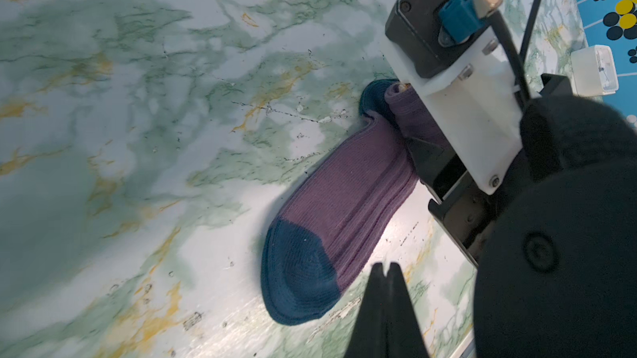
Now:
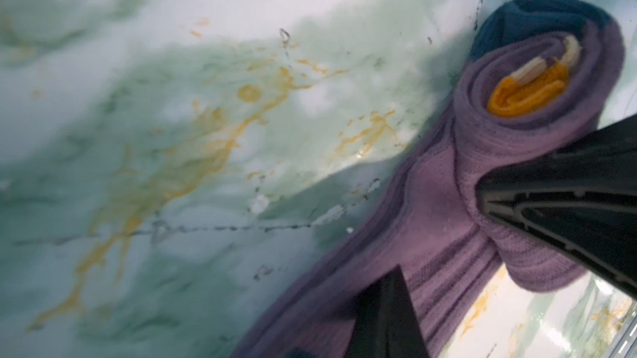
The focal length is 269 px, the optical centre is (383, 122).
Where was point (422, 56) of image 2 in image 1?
[360, 64]
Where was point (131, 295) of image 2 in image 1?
[259, 130]
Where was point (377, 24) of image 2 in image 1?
[341, 51]
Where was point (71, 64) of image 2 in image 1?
[252, 54]
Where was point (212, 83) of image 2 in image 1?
[287, 64]
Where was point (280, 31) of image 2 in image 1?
[308, 50]
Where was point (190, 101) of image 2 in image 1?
[280, 69]
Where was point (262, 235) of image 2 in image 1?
[300, 121]
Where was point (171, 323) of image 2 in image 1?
[269, 145]
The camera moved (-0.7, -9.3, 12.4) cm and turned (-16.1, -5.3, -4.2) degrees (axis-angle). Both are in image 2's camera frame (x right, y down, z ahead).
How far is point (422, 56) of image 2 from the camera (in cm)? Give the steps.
In image 1: (360, 64)
Lens distortion: small
Corrected for the turn = (360, 64) rotated by (16.1, 5.3, 4.2) degrees = (392, -23)
Disparity in y = -23 - 56 = -79 px
Pixels from centre = -23 - 122 = -145 px
Depth = (focal length × move down - pixels from centre × move ahead) / disparity = (269 × (-9.3) - (-145) × 12.4) / (-79) = (-2501.7 - (-1798)) / (-79) = -703.7 / (-79) = 8.9 cm
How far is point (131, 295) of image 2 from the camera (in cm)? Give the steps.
In image 1: (259, 130)
Lens distortion: small, but non-square pixels can throw off triangulation
Estimated depth ≈ 6.5 cm
